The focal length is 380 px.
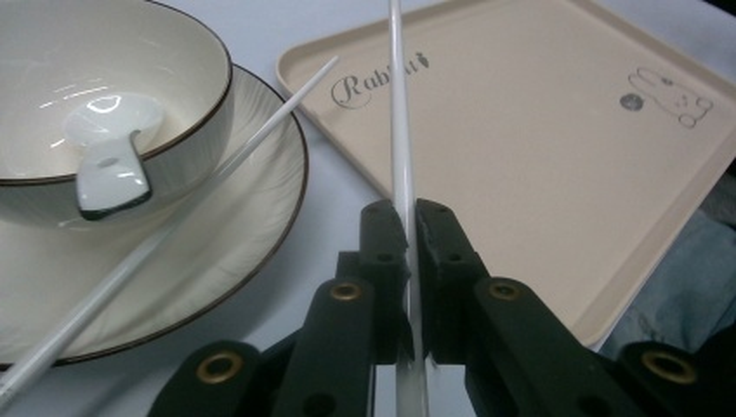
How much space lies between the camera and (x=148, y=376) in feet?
0.503

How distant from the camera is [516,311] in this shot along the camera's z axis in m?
0.063

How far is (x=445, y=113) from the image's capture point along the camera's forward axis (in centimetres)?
27.7

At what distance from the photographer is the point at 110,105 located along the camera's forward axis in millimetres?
188

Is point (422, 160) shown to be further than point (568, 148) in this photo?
No

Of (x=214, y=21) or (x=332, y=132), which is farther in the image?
(x=214, y=21)

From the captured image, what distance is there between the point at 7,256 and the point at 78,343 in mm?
61

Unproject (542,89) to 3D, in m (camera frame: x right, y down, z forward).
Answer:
(0.147, -0.101, 0.318)

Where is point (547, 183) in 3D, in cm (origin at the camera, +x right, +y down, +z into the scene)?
(12.2, -1.7, 25.6)

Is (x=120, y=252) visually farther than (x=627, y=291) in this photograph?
No

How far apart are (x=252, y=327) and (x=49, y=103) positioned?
14.4 cm

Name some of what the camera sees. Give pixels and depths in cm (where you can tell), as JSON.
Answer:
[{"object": "thin white chopstick", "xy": [396, 105]}, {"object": "dark-rimmed white bowl", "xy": [176, 59], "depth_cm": 18.3}, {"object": "white spoon", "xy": [108, 165], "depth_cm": 10.9}]

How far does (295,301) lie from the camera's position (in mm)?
182

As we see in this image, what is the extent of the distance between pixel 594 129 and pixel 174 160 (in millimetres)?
303

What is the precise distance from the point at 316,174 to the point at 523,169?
0.464 feet

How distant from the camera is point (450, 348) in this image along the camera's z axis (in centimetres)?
7.7

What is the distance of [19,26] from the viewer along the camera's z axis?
0.540 ft

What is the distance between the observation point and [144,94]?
194 mm
